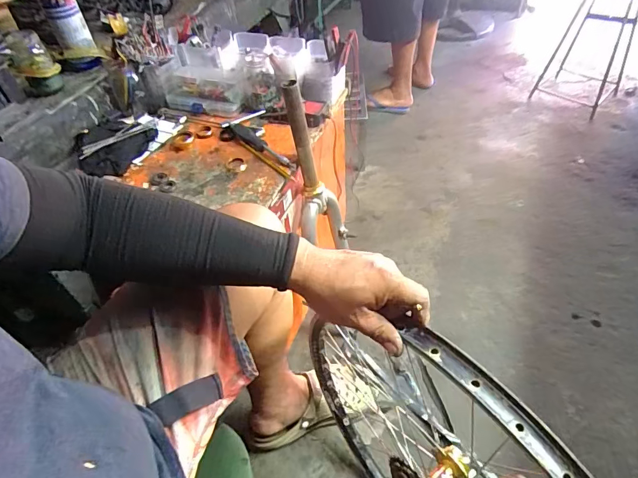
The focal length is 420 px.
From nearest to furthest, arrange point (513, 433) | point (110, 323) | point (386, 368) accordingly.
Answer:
point (513, 433) → point (110, 323) → point (386, 368)

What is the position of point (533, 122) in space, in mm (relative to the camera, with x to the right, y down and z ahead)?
(839, -454, 1629)

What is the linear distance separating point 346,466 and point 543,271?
73.1cm

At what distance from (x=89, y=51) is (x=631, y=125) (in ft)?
5.97

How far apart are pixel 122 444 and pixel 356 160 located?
3.975 ft

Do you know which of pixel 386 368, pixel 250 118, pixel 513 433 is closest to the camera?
pixel 513 433

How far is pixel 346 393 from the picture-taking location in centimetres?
88.6

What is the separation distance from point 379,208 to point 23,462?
115.7 cm

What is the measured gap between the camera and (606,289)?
3.623 ft

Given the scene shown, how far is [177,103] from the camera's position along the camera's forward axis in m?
0.90

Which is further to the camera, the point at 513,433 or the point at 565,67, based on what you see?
the point at 565,67

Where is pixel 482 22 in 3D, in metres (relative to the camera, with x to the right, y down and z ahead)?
(0.831, -1.103, 2.126)

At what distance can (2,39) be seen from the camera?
2.485ft

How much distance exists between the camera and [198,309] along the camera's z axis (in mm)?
504

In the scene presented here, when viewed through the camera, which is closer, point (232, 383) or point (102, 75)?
point (232, 383)

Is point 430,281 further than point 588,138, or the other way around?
point 588,138

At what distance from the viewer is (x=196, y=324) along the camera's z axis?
1.654 feet

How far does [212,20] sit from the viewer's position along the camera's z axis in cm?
116.3

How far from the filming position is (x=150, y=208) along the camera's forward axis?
425 millimetres

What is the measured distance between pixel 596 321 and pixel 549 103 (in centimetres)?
105.7

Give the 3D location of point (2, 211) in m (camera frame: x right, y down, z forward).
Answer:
(-0.245, -0.021, 0.323)

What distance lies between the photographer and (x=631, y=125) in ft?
5.21

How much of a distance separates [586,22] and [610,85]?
0.28 m
